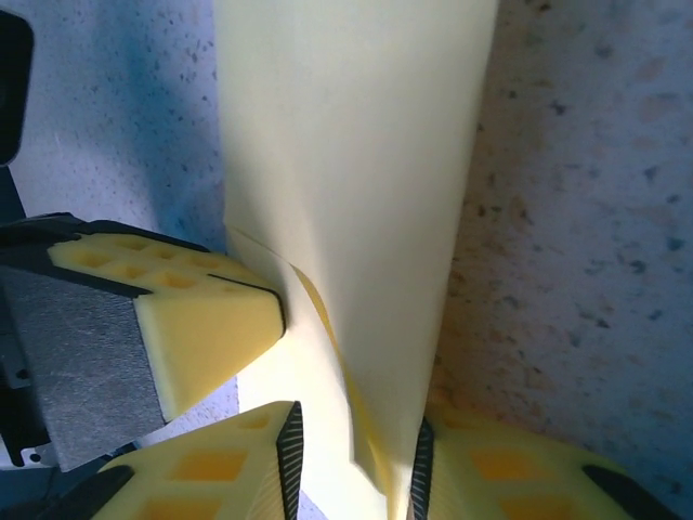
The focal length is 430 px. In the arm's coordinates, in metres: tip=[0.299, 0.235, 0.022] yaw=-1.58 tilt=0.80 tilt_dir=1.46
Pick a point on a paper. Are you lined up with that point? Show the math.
Paper: at (350, 98)
Going straight down, the gripper lands at: (388, 397)
Error right in the image ≈ -0.013 m
Error up in the image ≈ 0.067 m
Image right, in the arm's axes = (cos(yaw), sin(yaw)) = (cos(-1.58), sin(-1.58)) = (-0.009, -1.000)
Image up, in the arm's axes = (-sin(yaw), cos(yaw)) = (1.000, -0.009)
Move = error right × image right + error up × image up = -0.013 × (-0.009, -1.000) + 0.067 × (1.000, -0.009) = (0.067, 0.012) m
Goal = tip + move = (0.299, 0.235) + (0.067, 0.012) = (0.366, 0.247) m
Distance to move = √(0.067² + 0.012²) = 0.068 m
Lined up (within 0.02 m)? 0.068 ≥ 0.02, so no
